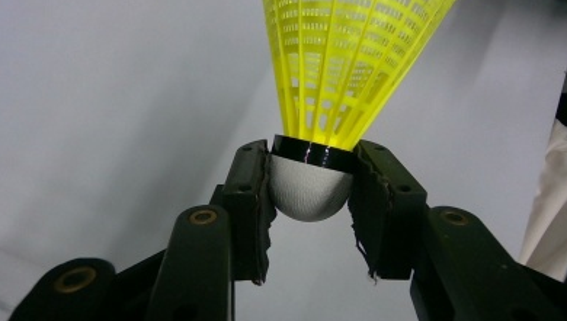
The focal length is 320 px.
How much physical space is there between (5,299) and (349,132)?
0.255 meters

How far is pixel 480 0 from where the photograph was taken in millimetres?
297

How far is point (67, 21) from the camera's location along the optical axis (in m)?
0.242

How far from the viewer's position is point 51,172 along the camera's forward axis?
8.76 inches

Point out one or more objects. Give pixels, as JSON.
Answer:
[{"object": "yellow plastic mesh shuttlecock", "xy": [349, 63]}]

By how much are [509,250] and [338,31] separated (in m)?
0.278

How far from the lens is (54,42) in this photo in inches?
9.35

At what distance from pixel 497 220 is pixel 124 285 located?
293 mm

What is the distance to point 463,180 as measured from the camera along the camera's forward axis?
0.873 feet

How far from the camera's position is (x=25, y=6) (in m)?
0.239

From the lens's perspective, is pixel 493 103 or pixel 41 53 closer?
pixel 41 53

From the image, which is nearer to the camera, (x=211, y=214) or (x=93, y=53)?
(x=211, y=214)

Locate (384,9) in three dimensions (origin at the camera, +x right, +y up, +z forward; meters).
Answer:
(0.023, 0.034, 0.071)

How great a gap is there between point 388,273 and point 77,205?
0.225 metres

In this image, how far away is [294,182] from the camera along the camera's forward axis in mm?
89

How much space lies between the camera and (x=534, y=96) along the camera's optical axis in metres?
0.288

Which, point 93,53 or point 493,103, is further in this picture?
point 493,103

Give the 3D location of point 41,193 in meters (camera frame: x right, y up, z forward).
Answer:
(-0.171, -0.024, 0.219)
